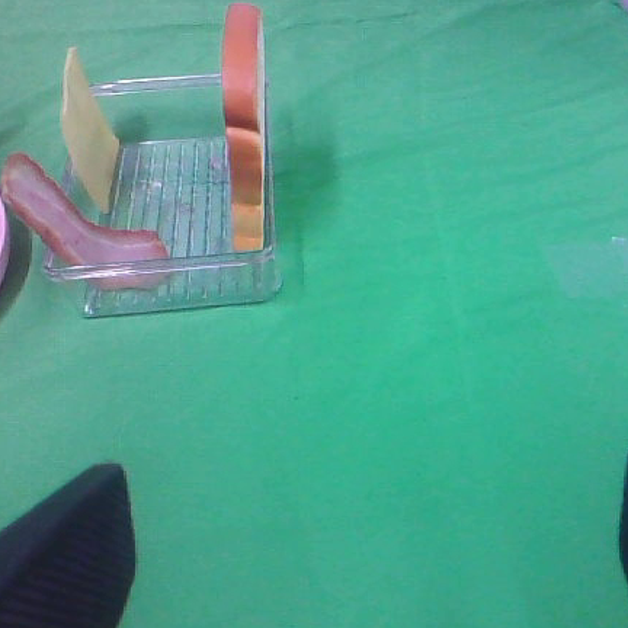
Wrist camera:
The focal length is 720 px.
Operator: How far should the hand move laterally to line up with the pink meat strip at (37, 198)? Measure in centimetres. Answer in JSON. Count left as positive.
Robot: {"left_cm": 18.2}
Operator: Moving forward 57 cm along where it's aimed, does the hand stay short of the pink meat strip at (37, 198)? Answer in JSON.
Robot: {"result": false}
